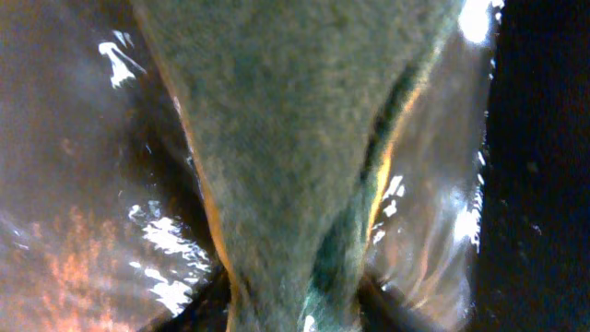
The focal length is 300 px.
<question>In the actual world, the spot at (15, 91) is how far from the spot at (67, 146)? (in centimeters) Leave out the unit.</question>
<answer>1.5</answer>
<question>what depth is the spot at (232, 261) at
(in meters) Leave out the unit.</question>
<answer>0.089</answer>
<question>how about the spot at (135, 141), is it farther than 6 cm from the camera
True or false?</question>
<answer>true</answer>
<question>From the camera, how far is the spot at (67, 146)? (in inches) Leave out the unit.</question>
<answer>2.8</answer>
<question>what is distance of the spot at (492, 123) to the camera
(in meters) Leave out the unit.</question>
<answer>0.087</answer>
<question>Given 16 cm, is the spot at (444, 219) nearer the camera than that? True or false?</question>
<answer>true</answer>
